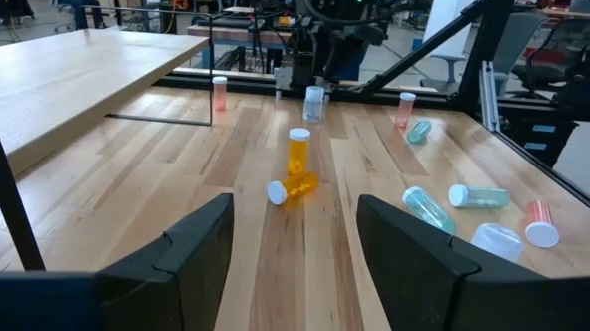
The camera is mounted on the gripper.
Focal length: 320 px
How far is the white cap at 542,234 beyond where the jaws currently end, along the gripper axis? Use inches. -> 7.4 in
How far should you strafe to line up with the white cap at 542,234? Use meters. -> Right by 0.270 m
